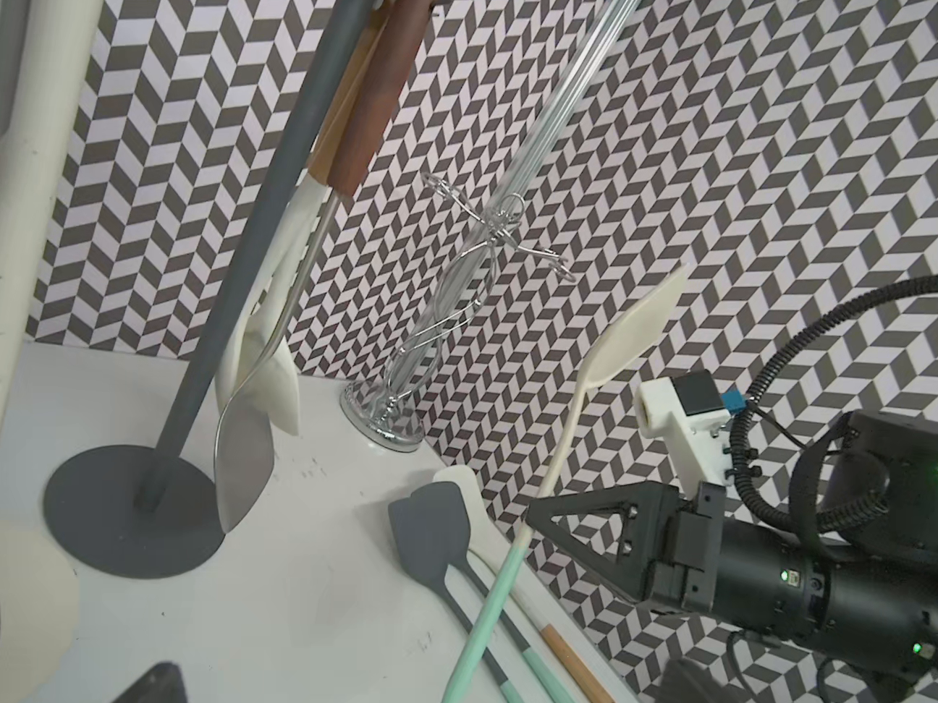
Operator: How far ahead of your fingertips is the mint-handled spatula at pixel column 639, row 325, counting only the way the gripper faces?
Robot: 255mm
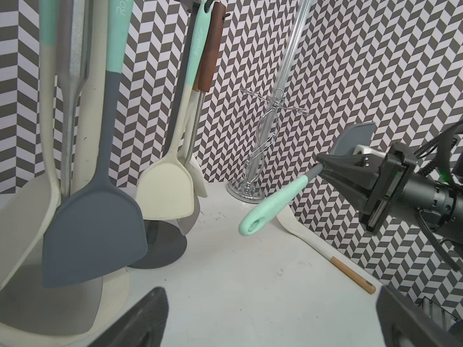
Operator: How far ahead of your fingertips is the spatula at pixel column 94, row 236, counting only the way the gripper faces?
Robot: 118mm
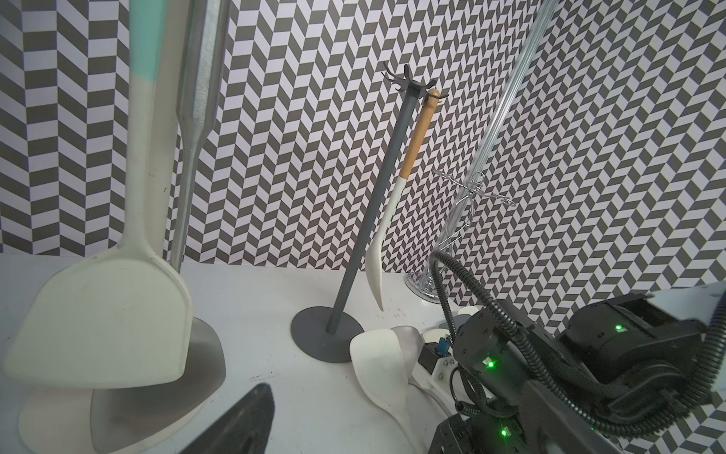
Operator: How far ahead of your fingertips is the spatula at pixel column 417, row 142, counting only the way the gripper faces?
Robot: 356mm
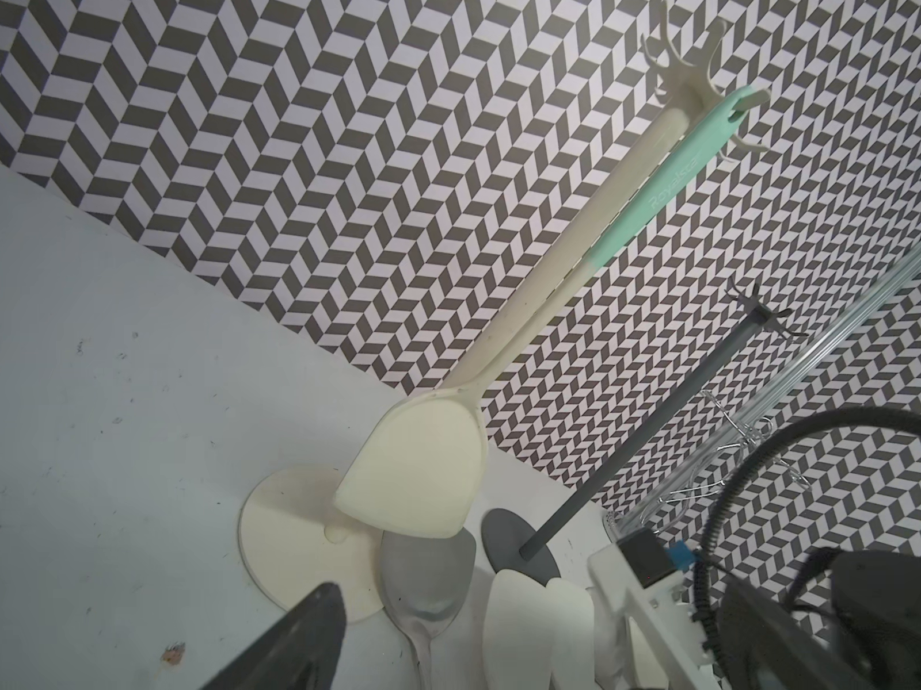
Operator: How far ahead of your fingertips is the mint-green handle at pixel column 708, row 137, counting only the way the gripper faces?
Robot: 179mm
